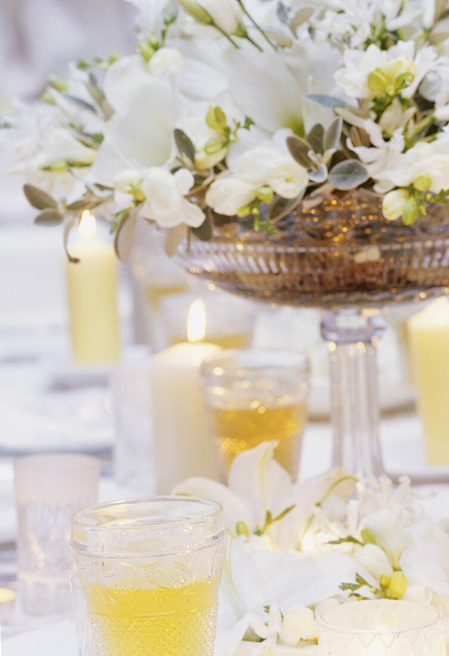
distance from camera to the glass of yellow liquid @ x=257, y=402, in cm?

114.9 cm

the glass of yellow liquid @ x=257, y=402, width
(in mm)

82 mm

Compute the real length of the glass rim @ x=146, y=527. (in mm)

83 mm

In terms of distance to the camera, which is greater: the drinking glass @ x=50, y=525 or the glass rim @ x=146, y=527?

the drinking glass

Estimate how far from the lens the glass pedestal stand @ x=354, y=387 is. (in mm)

1147 mm

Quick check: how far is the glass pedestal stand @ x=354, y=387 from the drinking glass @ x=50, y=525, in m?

0.266 m

